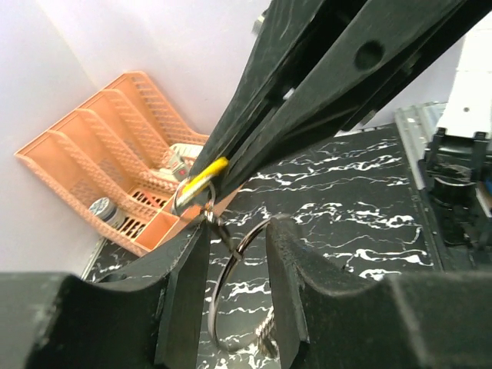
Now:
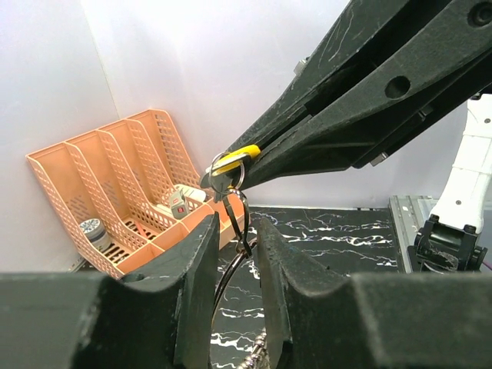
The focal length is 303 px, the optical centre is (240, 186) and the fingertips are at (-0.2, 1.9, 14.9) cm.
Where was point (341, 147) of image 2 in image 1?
[321, 124]
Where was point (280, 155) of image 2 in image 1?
[251, 161]
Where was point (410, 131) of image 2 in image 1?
[397, 85]
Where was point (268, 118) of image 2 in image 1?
[227, 123]
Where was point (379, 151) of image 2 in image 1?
[367, 111]
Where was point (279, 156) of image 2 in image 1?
[249, 162]
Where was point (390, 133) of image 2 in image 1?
[374, 94]
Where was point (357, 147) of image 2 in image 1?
[339, 117]
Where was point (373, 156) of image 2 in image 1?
[362, 116]
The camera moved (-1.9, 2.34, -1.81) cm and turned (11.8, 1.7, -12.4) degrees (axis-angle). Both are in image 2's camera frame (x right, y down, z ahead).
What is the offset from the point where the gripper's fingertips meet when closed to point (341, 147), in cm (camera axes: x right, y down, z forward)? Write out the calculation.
Match in image 1: (321, 124)
Lens distortion: small
Corrected for the turn = (321, 124) rotated by (-11.8, -1.7, 12.4) degrees = (315, 204)
Disparity in y = 204 - 147 = 57 px
Pixels from centre = 204 - 186 = 18 px
Depth = (focal length * move down - pixels from centre * move ahead) / disparity = (303 * 2.34 - 18 * (-1.81)) / 57 = (709.02 - (-32.58)) / 57 = 741.6 / 57 = 13.0 cm
Right of the camera = (x - centre x) * depth / focal length = (341 - 240) * 13.0 / 303 = 4.3 cm
Down from the camera = (y - centre y) * depth / focal length = (147 - 186) * 13.0 / 303 = -1.7 cm
Offset = (right, down, depth) - fingertips = (4.3, -1.7, 13.0) - (-0.2, 1.9, 14.9) = (4.5, -3.6, -1.9) cm
If I closed now, would that point be between the fingertips? no
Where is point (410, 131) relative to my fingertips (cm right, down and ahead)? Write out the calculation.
Match in image 1: (397, 85)
Lens distortion: small
Corrected for the turn = (397, 85) rotated by (-11.8, -1.7, 12.4) degrees = (391, 184)
Disparity in y = 184 - 131 = 53 px
Pixels from centre = 184 - 186 = -2 px
Depth = (focal length * move down - pixels from centre * move ahead) / disparity = (303 * 2.34 - (-2) * (-1.81)) / 53 = (709.02 - 3.62) / 53 = 705.4 / 53 = 13.3 cm
Right of the camera ~ 7.6 cm
Down from the camera ~ -2.5 cm
Offset = (right, down, depth) - fingertips = (7.6, -2.5, 13.3) - (-0.2, 1.9, 14.9) = (7.8, -4.4, -1.6) cm
If I closed now, would that point be between the fingertips? no
